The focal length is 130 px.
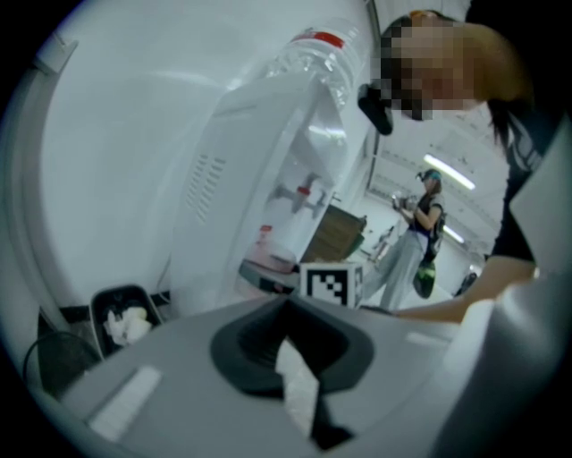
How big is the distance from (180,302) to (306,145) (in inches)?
21.25

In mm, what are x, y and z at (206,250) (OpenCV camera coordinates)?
(-145, 38, 220)

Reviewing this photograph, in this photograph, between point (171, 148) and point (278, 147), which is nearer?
point (278, 147)

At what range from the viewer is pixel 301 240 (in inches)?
16.25

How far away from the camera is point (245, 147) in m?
0.175

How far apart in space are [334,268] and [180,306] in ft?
1.643

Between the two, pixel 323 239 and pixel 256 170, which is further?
pixel 323 239

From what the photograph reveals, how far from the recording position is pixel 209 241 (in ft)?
0.704

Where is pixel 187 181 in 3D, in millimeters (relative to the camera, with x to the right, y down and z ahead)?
(-264, -126, 297)

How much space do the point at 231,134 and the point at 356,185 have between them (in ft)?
12.529

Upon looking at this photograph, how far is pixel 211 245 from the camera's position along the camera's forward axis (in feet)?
0.695

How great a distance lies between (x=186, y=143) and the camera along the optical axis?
28.7cm

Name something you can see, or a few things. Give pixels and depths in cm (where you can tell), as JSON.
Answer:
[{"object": "bottle", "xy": [314, 54]}, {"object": "person", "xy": [418, 229]}, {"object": "black bin", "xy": [96, 318]}, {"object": "white dispenser", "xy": [242, 179], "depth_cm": 17.4}]

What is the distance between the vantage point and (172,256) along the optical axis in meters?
0.346

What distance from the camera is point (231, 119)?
204 millimetres

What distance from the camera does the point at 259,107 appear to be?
16.7 centimetres

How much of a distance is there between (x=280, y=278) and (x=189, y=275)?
0.788ft

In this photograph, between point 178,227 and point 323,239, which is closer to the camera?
point 178,227
